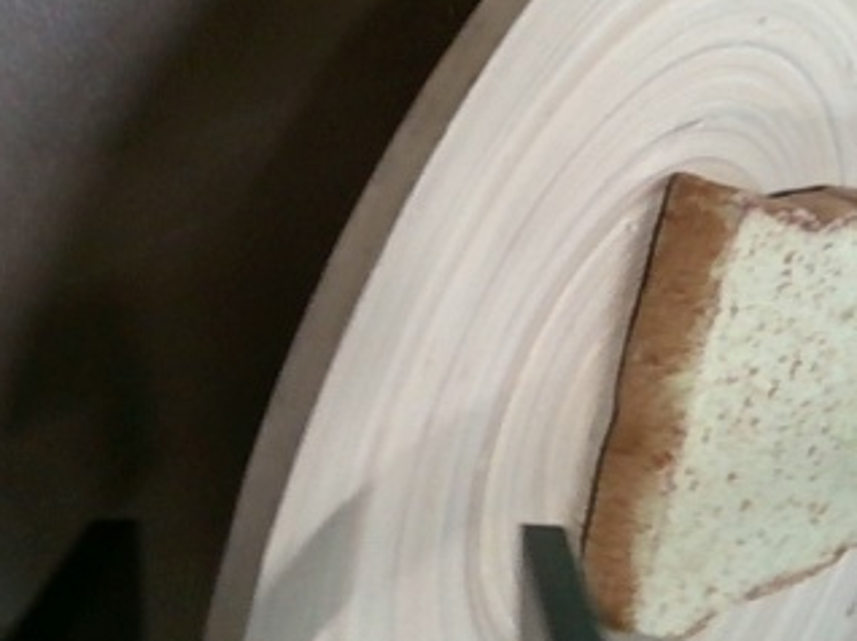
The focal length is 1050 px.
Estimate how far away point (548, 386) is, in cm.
21.3
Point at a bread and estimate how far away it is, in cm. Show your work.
Pixel: (799, 335)
Endpoints: (738, 602), (832, 190)
Size in the image = √((832 − 738)² + (602 − 190)²) = 423 px
Physical size ≈ 10.7 cm
Depth = focal length × physical size ÷ size in the image = 1050 × 10.7 ÷ 423 = 26.6 cm
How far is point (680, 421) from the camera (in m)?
0.226
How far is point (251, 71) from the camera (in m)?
0.156
